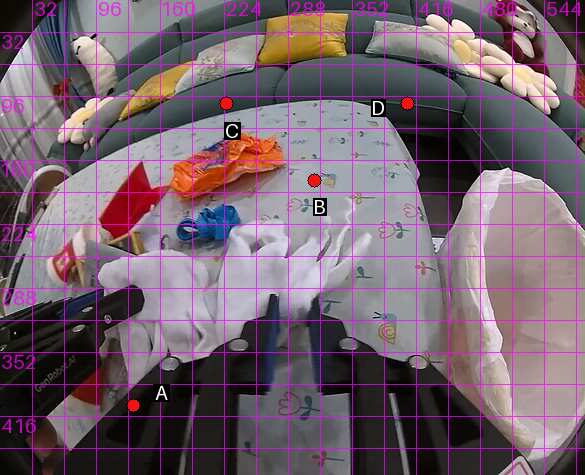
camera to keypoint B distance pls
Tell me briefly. 8.1 inches from the camera.
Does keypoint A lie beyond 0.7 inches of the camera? yep
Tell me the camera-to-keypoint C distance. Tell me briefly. That's 26.9 inches.
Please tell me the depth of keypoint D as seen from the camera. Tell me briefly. It's 22.9 inches away.
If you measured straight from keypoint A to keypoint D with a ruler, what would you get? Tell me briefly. They're about 34.1 inches apart.
